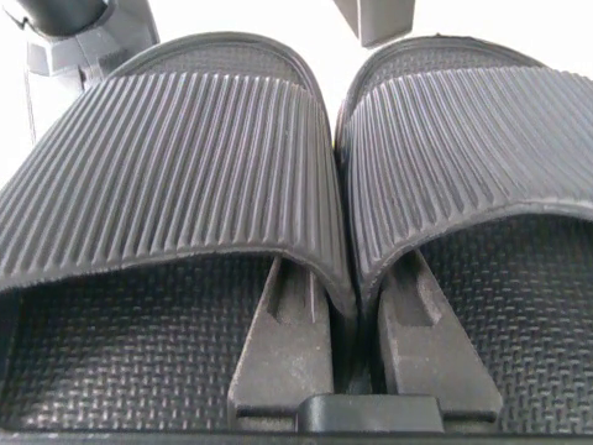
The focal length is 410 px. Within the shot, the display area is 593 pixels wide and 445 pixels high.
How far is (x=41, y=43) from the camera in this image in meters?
0.426

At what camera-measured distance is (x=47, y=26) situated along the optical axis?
41.4cm

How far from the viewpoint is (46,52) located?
0.428 metres

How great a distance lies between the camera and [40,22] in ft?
1.353

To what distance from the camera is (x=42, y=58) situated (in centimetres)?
42.9

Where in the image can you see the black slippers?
(341, 161)

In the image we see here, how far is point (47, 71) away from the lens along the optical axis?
1.423 feet
